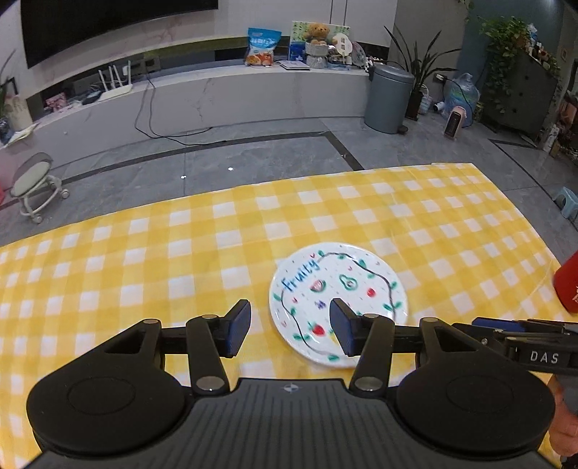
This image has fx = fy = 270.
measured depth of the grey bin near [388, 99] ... 1313 millimeters
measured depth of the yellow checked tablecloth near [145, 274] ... 282 millimeters
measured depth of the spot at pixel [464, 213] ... 395 millimeters
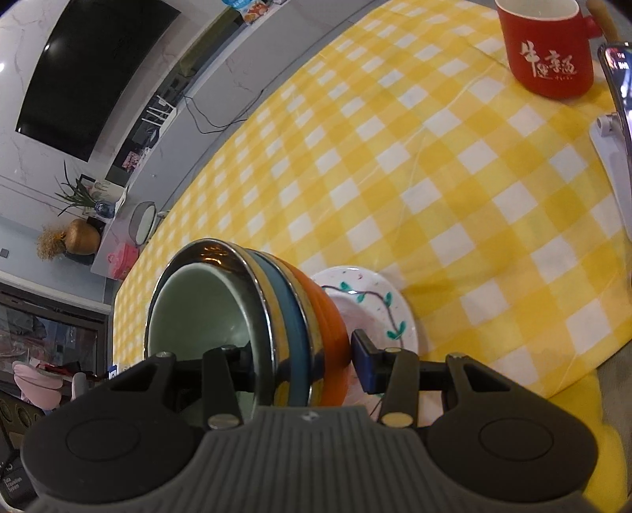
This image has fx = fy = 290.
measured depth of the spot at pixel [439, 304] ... 230 millimeters
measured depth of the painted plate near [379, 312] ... 243 millimeters
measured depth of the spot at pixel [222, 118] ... 1537 millimeters
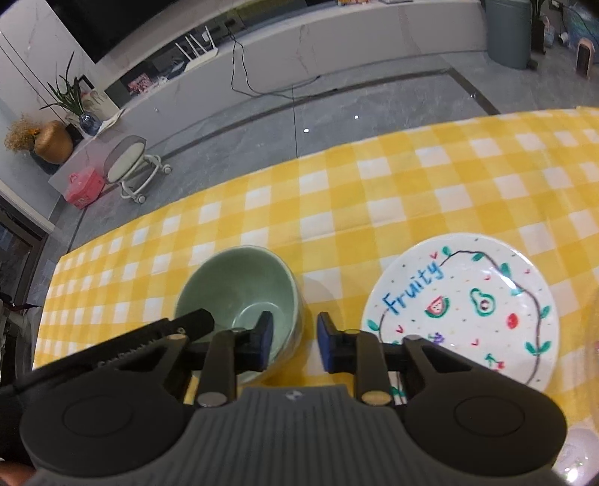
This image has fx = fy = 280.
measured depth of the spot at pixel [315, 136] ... 948 millimeters
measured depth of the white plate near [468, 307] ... 163 millimeters
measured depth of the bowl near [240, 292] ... 193 millimeters
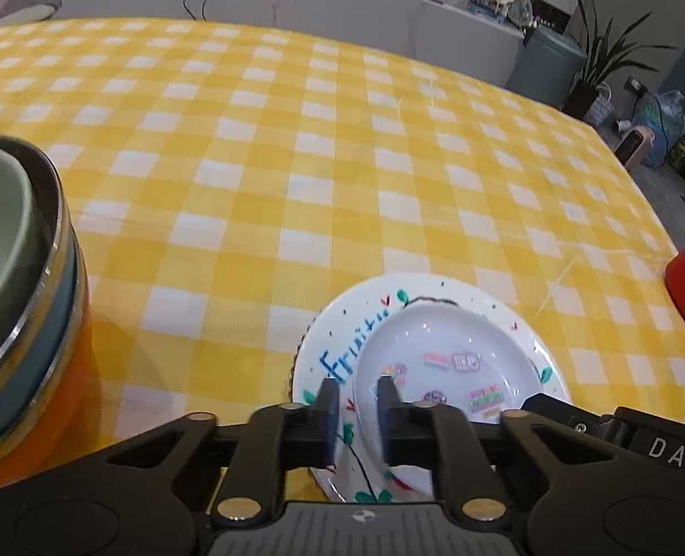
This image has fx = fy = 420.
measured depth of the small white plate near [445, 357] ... 198 millimeters
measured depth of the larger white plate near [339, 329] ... 190 millimeters
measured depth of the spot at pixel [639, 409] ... 233 millimeters
